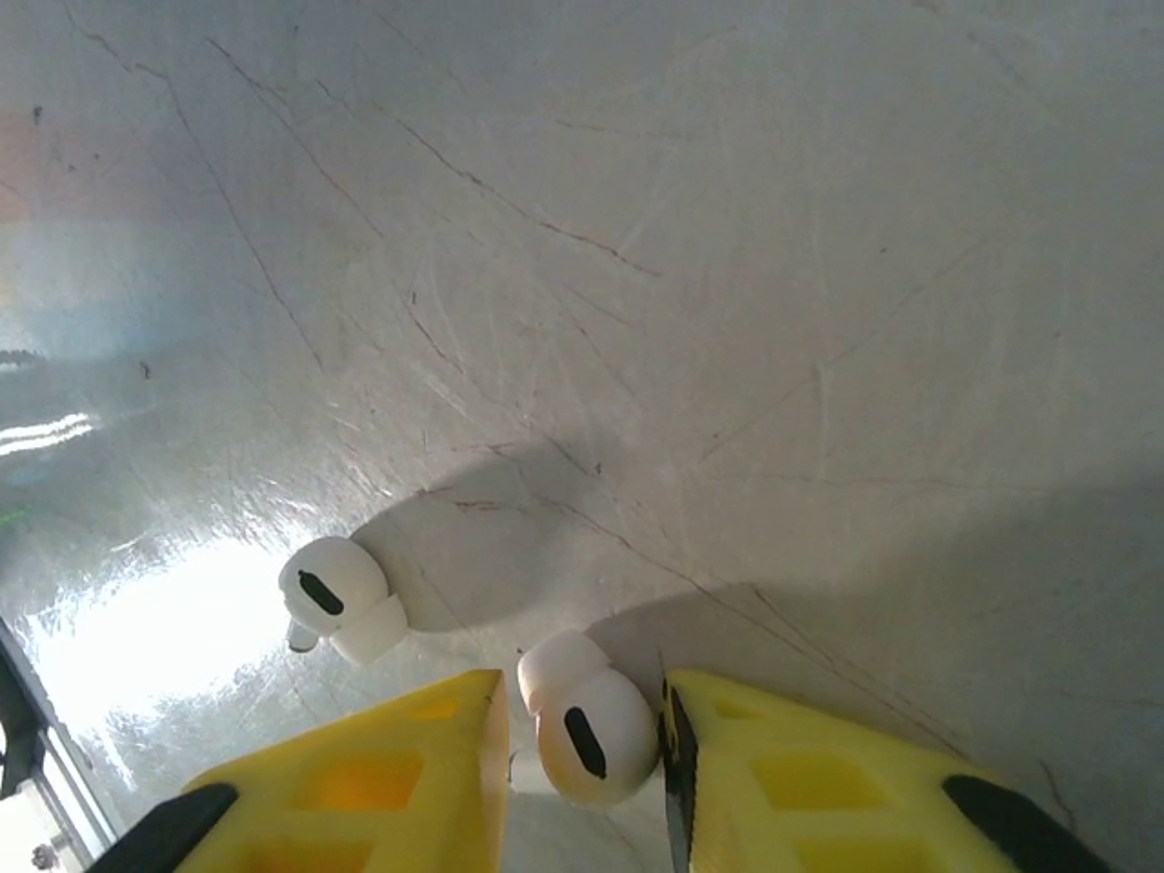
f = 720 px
The white earbud seen at (595, 722) is at a depth of 87 mm.
The width of the white earbud seen at (595, 722) is 14 mm.
Measured along its longest side, the white earbud seen at (595, 722) is about 22 mm.
